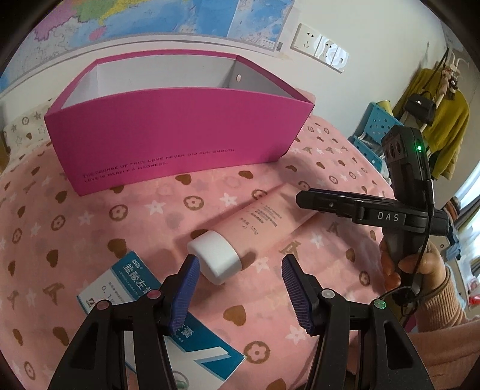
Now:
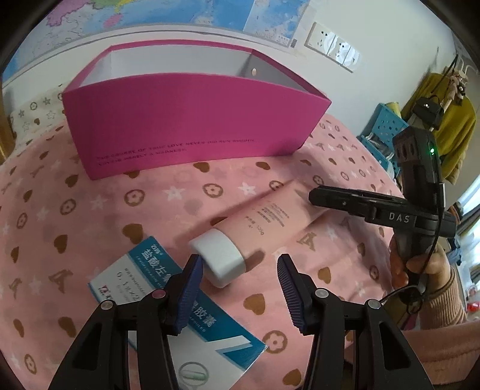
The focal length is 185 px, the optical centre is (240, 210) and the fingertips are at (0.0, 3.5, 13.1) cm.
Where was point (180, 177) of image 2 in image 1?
[162, 191]
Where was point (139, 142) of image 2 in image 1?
[122, 158]
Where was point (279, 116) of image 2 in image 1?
[260, 125]
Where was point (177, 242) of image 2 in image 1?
[157, 256]
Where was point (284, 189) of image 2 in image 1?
[269, 196]
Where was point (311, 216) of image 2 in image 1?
[296, 221]
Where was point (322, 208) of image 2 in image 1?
[309, 211]
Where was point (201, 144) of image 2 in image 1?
[181, 157]
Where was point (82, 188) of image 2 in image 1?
[71, 204]
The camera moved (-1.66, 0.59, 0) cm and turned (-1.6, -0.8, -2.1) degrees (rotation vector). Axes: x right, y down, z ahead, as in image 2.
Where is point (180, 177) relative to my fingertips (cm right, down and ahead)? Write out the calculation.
In image 1: (162, 191)
Lens distortion: too large to triangulate
Estimated depth ≈ 18.3 cm
Right of the camera ≈ -6.2 cm
Down from the camera ≈ -3.5 cm
Offset = (right, down, depth) - fingertips = (-6.2, -3.5, 18.3) - (0.0, 3.5, 13.1) = (-6.2, -7.0, 5.2) cm
Between the fingers? no
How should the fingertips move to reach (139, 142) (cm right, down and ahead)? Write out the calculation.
In image 1: (122, 158)
Lens distortion: too large to triangulate
Estimated depth ≈ 14.4 cm
Right of the camera ≈ -9.4 cm
Down from the camera ≈ -6.3 cm
Offset = (right, down, depth) - fingertips = (-9.4, -6.3, 14.4) - (0.0, 3.5, 13.1) = (-9.4, -9.8, 1.3) cm
Between the fingers? no
